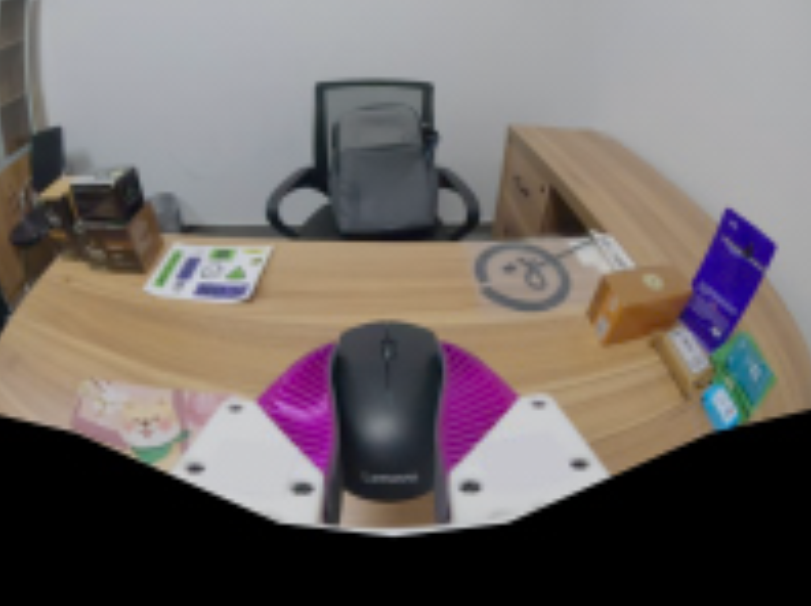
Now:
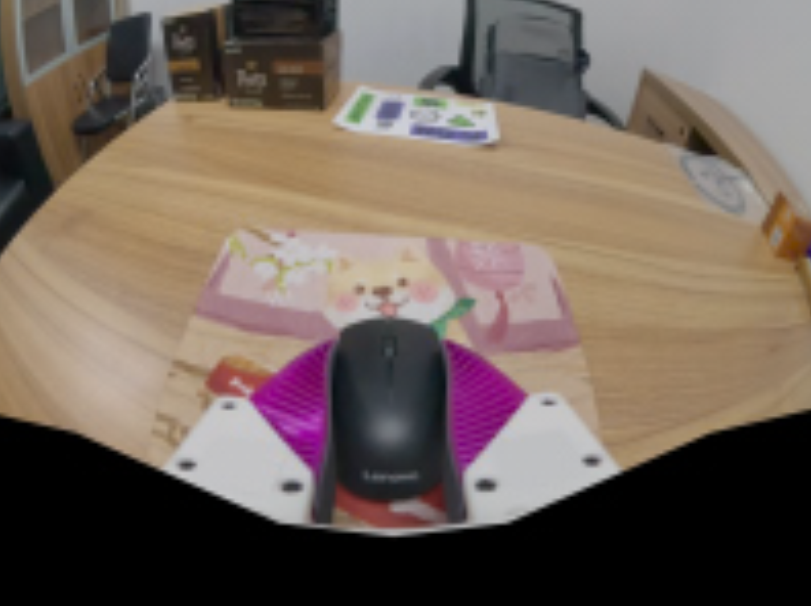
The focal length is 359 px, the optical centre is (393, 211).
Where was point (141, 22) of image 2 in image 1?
[54, 136]
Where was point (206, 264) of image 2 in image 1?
[74, 400]
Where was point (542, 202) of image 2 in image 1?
[268, 353]
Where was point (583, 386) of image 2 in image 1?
hidden
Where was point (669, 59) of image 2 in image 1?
[549, 101]
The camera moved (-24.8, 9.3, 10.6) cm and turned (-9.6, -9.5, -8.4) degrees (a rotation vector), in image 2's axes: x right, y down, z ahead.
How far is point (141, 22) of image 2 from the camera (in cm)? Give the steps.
In image 1: (54, 136)
Lens distortion: too large to triangulate
Depth by eye ~ 129.3 cm
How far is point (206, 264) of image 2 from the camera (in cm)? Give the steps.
In image 1: (74, 400)
Lens distortion: too large to triangulate
Depth by eye ~ 24.7 cm
